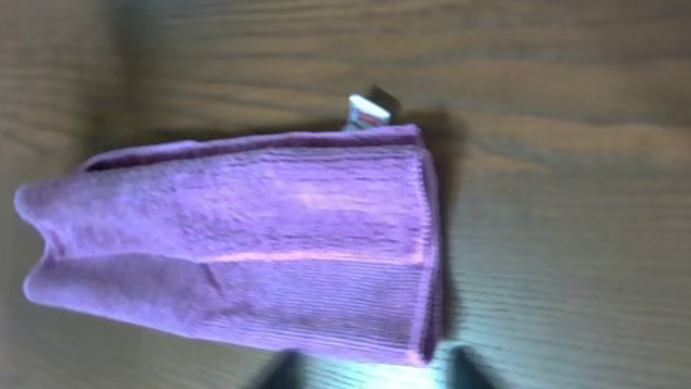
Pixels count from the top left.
- What's the depth of the spot at pixel (419, 371) in this frame, in centimetres? Return JSON.
- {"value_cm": 23.7}
- What's the depth of the spot at pixel (510, 27) in this frame, in centimetres? Return JSON.
- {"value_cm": 21.8}
- What's the depth of the spot at pixel (690, 26) in this frame, in centimetres? Return JSON.
- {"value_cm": 18.5}
